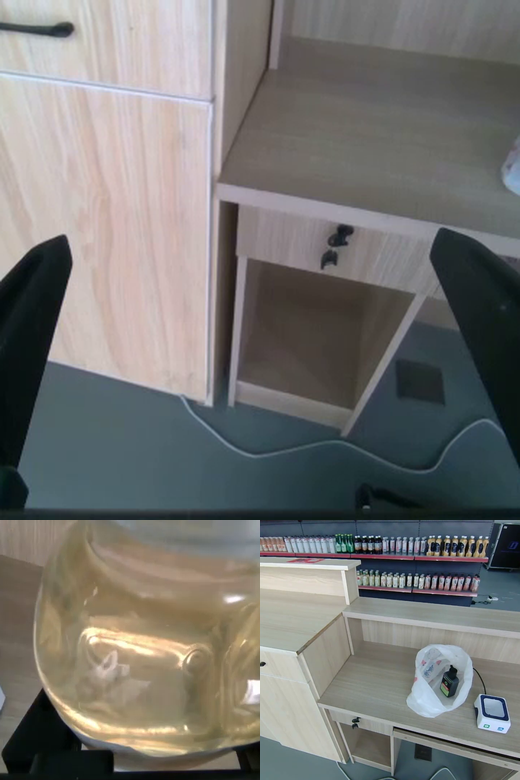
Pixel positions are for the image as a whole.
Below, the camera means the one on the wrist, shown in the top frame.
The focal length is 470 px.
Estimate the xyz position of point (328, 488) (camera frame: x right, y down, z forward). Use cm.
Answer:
(14.4, 49.5, 103.6)

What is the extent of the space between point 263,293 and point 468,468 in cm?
59.5

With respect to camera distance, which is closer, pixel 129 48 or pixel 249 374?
pixel 129 48

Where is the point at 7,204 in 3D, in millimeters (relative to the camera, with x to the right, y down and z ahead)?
(-398, -88, 707)

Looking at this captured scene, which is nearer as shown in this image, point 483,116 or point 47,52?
point 47,52

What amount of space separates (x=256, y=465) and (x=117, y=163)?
2.453 ft

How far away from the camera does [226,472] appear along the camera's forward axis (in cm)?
102.8

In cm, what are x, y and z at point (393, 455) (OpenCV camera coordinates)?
(29.5, 44.0, 109.4)

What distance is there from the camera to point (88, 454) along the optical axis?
1.012 meters

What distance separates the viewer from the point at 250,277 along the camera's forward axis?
833mm

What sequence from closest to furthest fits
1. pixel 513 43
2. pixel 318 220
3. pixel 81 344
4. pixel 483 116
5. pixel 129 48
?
pixel 129 48, pixel 318 220, pixel 483 116, pixel 513 43, pixel 81 344

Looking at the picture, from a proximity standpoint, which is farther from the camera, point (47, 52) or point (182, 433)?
point (182, 433)

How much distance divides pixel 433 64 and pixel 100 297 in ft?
2.367

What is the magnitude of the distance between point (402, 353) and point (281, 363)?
1.151 feet

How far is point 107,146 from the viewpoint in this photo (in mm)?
602

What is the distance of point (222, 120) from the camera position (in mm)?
582

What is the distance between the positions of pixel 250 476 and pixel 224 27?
895mm

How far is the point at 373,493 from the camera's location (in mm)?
1037

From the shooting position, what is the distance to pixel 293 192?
24.52 inches

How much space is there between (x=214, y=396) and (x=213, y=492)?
19.8 cm

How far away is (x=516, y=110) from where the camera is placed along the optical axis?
2.597 feet

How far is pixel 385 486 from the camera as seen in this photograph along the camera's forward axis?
105.2 cm

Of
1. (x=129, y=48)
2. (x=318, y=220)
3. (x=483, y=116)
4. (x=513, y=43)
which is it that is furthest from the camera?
(x=513, y=43)
